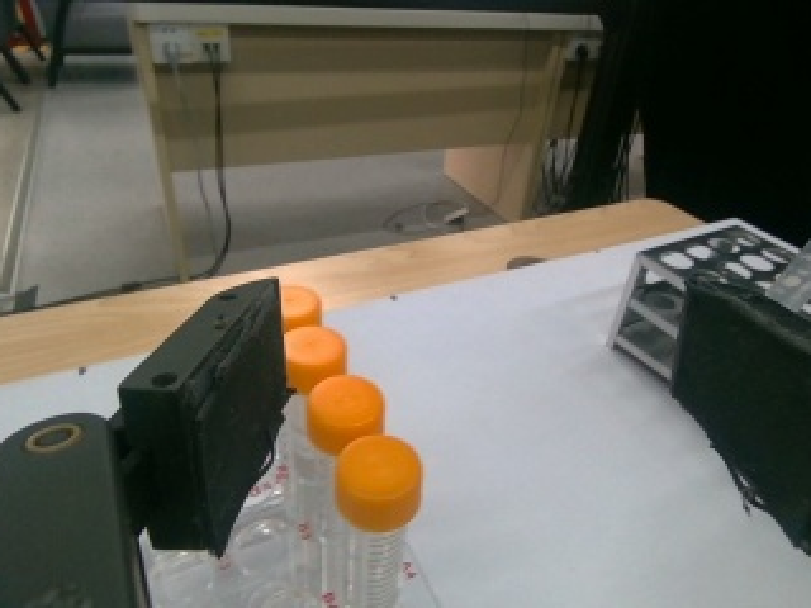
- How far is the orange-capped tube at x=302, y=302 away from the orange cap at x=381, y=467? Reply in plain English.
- 7.2 centimeters or so.
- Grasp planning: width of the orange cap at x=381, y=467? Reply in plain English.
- Best guess: 1.9 centimeters.
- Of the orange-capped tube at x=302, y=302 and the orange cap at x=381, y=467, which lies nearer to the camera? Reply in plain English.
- Pretty sure it's the orange cap.
